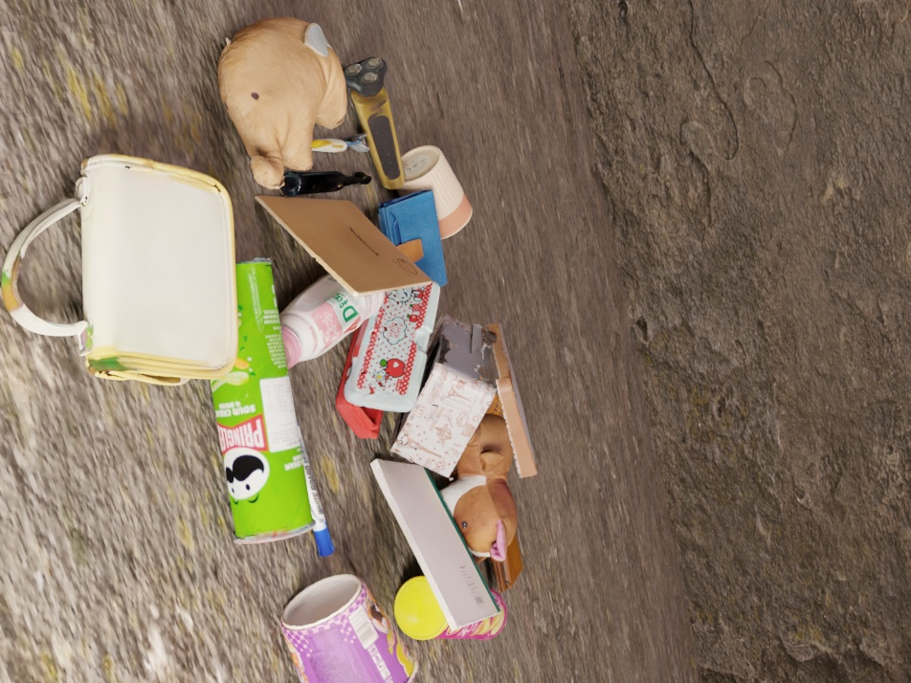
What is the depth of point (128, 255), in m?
0.61
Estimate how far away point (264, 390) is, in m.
0.72
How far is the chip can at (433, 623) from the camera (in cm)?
109.5
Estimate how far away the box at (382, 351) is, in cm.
101.3
